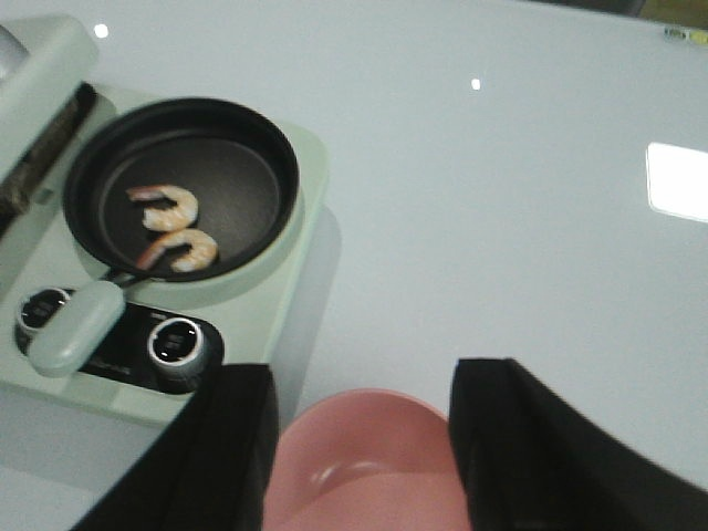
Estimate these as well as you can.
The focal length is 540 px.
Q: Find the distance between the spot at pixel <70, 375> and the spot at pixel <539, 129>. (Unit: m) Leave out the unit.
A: 0.470
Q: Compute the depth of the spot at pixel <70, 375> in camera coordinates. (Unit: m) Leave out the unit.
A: 0.332
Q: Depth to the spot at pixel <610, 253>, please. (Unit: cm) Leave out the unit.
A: 47.2
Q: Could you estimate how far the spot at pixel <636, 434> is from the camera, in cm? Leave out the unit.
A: 38.4
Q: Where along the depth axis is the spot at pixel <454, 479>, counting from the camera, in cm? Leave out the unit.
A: 32.1
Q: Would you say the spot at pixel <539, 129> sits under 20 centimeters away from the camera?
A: No
